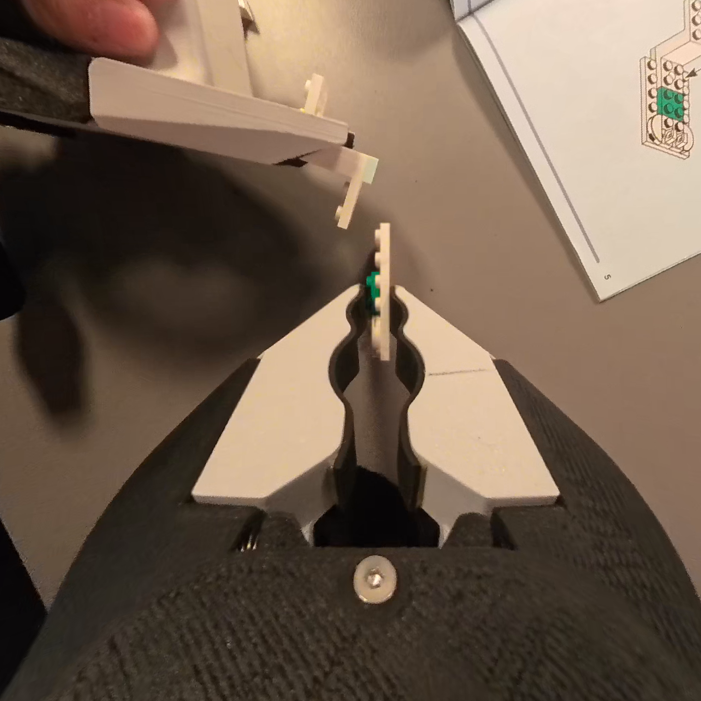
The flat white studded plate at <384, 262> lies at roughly 12.8 cm from the camera.
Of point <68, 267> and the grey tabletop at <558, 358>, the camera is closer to the grey tabletop at <558, 358>.
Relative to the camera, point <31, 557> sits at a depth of 21.4 cm.
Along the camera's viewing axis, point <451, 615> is 4.9 cm out.
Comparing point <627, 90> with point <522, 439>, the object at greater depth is point <627, 90>.
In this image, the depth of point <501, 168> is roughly 14.3 cm.
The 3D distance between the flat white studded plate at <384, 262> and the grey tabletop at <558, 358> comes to 8.6 cm.
